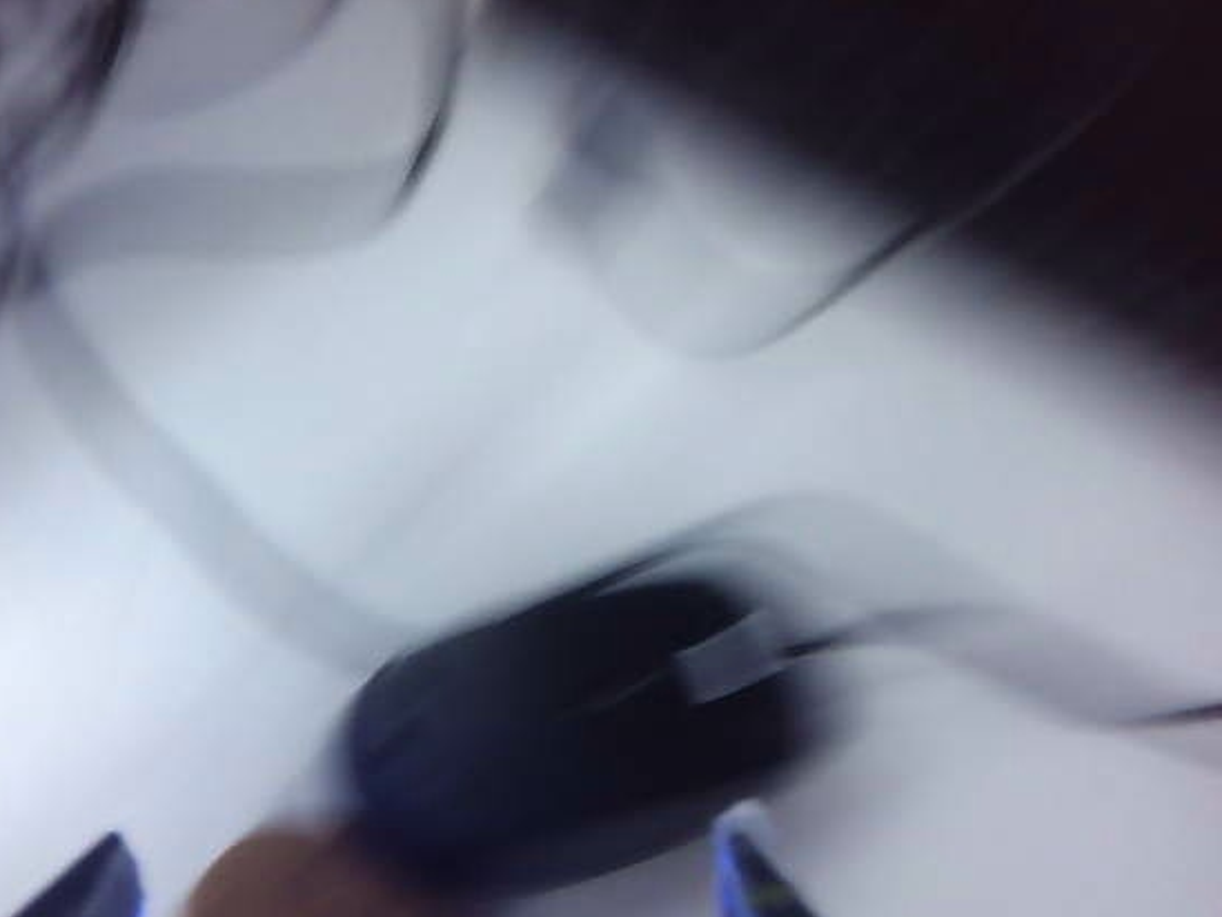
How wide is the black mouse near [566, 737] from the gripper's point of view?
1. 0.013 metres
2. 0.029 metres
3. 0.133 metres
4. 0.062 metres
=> 4
